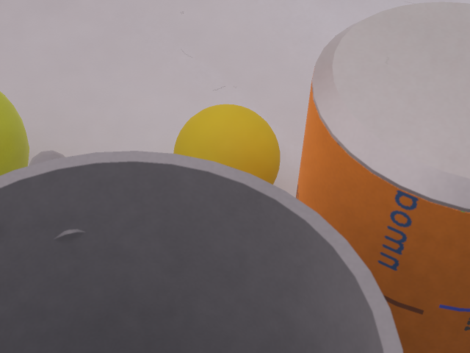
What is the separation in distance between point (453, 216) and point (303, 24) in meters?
0.25

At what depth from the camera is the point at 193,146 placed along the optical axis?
10.21 inches

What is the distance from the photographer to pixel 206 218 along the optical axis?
5.86 inches

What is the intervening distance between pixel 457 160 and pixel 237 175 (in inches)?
1.71

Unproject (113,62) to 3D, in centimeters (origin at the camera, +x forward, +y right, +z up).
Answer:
(34.9, -5.8, 5.4)

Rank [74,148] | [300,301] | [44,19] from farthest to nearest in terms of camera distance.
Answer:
1. [44,19]
2. [74,148]
3. [300,301]

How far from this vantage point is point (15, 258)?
14.8 centimetres

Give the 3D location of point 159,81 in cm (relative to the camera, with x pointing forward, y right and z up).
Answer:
(34.0, -3.5, 4.3)

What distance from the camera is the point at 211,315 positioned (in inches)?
6.74

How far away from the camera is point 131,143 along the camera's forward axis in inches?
12.16

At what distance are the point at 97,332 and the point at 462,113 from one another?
98 millimetres

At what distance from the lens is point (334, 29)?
0.38 metres

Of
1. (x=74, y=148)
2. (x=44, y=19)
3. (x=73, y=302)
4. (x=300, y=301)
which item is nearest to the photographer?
(x=300, y=301)

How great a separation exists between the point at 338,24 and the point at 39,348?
0.26 m

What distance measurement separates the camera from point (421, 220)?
0.15m

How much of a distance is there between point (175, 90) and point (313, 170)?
17.6cm

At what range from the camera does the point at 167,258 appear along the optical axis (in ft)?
0.53

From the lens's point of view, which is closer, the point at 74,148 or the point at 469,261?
the point at 469,261

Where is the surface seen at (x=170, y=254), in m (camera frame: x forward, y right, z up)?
(0.160, -0.014, -0.017)

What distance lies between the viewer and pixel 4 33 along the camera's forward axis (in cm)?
36.3

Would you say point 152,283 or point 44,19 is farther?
point 44,19

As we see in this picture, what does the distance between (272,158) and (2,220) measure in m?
0.14
